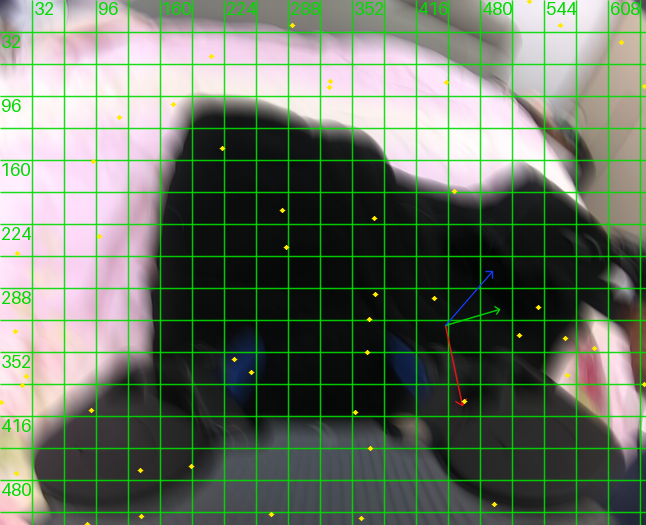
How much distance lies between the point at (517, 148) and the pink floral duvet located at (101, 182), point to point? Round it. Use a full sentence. The segment joining the point at (517, 148) and the pink floral duvet located at (101, 182) has a length of 77 centimeters.
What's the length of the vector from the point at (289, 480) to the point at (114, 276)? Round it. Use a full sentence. Going straight from the point at (289, 480) to the point at (114, 276) covers 20 centimeters.
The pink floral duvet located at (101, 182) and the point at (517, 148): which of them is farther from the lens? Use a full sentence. Seen from the camera, of the pink floral duvet located at (101, 182) and the point at (517, 148) the further one is the point at (517, 148).
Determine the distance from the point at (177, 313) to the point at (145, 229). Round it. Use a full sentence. A string stretched from the point at (177, 313) to the point at (145, 229) would measure 11 centimeters.
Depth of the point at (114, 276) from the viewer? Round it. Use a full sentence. The distance between the lens and the point at (114, 276) is 18 centimeters.
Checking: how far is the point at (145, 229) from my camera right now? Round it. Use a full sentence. The point at (145, 229) appears at a camera distance of 21 centimeters.
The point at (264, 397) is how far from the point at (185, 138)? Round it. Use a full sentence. The point at (264, 397) lies at a distance from the point at (185, 138) of about 17 centimeters.
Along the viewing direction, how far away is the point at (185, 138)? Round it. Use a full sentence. The distance from the camera to the point at (185, 138) is 17 centimeters.
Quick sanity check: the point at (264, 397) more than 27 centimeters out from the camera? Nope.
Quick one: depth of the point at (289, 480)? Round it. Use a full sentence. Looking through the camera, the point at (289, 480) is about 5 centimeters away.
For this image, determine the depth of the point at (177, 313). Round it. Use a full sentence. From the lens, the point at (177, 313) is about 14 centimeters away.
